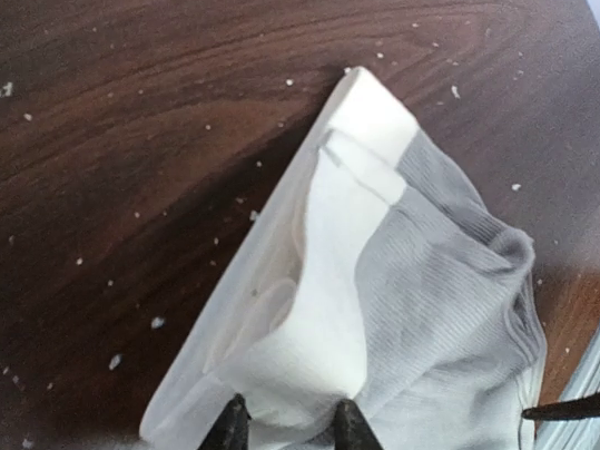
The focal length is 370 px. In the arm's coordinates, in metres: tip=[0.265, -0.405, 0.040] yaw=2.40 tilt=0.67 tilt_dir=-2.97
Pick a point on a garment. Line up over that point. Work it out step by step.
Garment: pixel (391, 304)
Spot straight below the gripper: (292, 414)
Offset right in the image: about 0.047 m
Offset up in the image: about 0.026 m
Image right, in the arm's axes = (cos(yaw), sin(yaw)) = (cos(2.40), sin(2.40)) = (-0.737, 0.675)
Image up, in the arm's axes = (-sin(yaw), cos(yaw)) = (-0.675, -0.737)
Move = offset right * image right + offset up * image up = 0.047 * (-0.737, 0.675) + 0.026 * (-0.675, -0.737) = (-0.052, 0.013) m
Goal = tip + move = (0.265, -0.405) + (-0.052, 0.013) = (0.213, -0.392) m
Distance to move = sqrt((-0.052)^2 + 0.013^2) = 0.054 m
Lined up before moving (within 0.02 m)? 0.054 >= 0.02, so no
